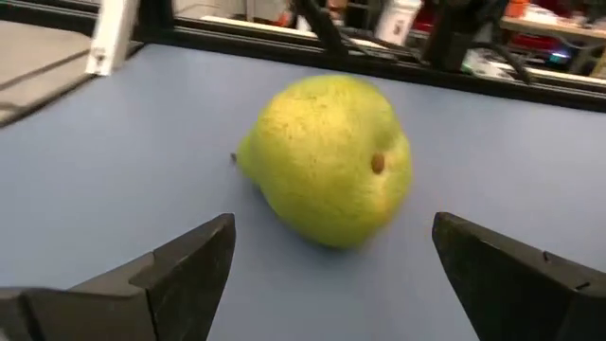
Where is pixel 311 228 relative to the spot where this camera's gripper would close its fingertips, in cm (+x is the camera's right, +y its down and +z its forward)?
(-0.7, 0.7, 3.1)

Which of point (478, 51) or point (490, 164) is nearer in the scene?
point (490, 164)

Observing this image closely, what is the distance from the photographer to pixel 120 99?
25.4 cm

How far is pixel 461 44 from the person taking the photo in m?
0.363

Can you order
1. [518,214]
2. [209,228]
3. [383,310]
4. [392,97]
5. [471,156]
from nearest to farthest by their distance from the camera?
[209,228] → [383,310] → [518,214] → [471,156] → [392,97]

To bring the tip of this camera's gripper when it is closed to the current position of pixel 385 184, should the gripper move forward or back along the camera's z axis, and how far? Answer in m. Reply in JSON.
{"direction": "forward", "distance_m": 0.032}

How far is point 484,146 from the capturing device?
0.274m

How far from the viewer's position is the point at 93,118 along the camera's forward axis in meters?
0.227

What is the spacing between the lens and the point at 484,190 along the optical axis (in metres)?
0.216

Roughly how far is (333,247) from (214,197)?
7.3cm

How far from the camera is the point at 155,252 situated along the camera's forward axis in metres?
0.075

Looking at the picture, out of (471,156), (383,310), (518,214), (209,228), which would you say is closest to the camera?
(209,228)

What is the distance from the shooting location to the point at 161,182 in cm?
18.0

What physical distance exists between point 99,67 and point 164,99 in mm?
84

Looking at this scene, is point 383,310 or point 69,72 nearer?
point 383,310

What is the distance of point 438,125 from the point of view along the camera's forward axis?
0.297 m

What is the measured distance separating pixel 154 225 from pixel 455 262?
13.4 cm

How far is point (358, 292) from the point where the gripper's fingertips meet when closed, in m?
0.046

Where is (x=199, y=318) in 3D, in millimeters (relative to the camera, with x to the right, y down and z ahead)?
(-27, 38, 80)

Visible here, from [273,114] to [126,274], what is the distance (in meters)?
0.096

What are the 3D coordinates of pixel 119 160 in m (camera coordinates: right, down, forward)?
(-0.115, -0.008, 0.192)

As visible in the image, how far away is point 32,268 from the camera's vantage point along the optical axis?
0.413ft

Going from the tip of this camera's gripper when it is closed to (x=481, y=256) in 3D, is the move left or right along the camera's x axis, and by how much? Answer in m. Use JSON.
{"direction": "right", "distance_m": 0.037}

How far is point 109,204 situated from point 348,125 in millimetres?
130

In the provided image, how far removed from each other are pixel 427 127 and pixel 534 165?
0.300 feet

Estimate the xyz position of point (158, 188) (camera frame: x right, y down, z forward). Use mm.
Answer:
(-83, 9, 175)

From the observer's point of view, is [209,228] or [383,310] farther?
[383,310]
